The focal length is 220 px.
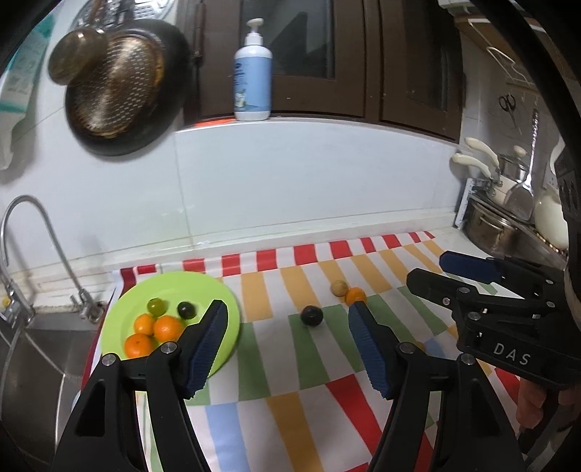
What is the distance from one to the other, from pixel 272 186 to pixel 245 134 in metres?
0.100

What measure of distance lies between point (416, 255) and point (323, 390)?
354 mm

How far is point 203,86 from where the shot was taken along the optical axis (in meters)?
0.293

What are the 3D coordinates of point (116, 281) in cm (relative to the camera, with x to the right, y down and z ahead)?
(-33.2, 6.7, 33.5)

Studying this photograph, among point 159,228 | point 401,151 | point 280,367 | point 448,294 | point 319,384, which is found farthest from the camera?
point 401,151

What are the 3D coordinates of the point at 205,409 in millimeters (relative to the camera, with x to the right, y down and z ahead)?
(-89, 176, 183)

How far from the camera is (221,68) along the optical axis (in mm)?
282

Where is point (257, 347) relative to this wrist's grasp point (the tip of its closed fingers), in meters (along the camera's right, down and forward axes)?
(-0.039, 0.092, 0.130)

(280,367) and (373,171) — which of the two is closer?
(280,367)

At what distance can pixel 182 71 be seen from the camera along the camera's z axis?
20.7cm

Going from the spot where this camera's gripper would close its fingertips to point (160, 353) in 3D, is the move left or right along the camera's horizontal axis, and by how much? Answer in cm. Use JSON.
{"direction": "left", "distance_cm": 4.8}

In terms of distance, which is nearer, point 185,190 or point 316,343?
point 316,343

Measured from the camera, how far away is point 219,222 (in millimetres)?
373

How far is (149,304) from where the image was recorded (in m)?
0.273

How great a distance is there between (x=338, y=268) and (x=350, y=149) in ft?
0.718

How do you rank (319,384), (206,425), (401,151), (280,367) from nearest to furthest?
(206,425) < (319,384) < (280,367) < (401,151)

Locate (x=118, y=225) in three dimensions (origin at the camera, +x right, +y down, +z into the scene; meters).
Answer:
(-0.300, -0.038, 0.312)

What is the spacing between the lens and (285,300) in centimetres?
33.1

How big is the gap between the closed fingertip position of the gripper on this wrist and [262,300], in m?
0.208

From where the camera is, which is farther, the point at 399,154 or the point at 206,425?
the point at 399,154

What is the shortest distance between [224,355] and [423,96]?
0.682 meters

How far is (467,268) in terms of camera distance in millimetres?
132

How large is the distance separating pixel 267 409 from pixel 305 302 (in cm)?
17.0

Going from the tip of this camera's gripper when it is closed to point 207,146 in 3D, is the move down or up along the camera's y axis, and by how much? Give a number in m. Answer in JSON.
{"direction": "up", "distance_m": 0.187}

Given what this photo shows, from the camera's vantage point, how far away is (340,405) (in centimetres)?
19.2

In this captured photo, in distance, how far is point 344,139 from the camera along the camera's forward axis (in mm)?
353

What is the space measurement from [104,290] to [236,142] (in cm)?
37.3
